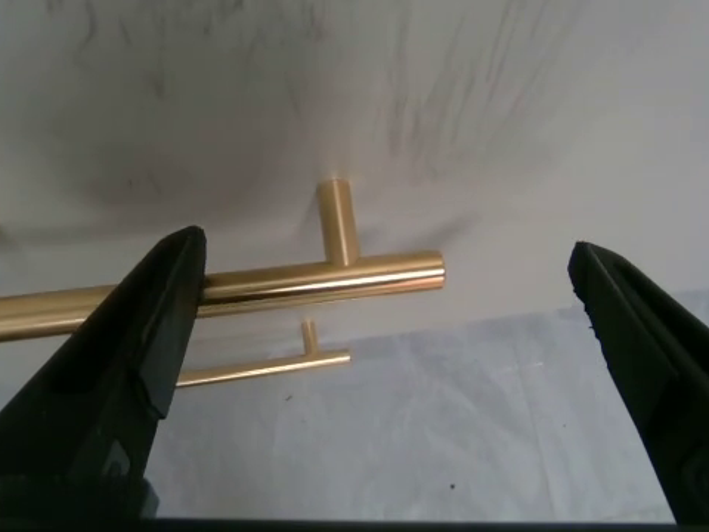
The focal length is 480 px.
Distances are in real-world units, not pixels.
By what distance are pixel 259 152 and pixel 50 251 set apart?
10.4 cm

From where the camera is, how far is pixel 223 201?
0.178m

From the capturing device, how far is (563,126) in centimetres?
17.1

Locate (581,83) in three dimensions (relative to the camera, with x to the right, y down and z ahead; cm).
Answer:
(7.2, -5.8, 15.3)

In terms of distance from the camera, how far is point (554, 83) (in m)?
0.153

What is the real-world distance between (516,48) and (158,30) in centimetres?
9.6

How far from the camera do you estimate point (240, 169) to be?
162 millimetres

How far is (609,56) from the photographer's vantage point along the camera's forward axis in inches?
5.65

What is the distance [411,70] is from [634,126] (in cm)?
9.1

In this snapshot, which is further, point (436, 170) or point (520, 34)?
point (436, 170)

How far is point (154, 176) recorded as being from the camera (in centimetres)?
15.7

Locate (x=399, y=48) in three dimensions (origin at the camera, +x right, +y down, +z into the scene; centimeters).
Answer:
(1.2, -6.0, 13.2)

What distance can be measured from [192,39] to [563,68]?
0.356 ft

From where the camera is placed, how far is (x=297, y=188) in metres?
0.179

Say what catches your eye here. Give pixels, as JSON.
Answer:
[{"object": "handle", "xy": [242, 284]}]

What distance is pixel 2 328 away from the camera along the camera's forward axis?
14.1 centimetres
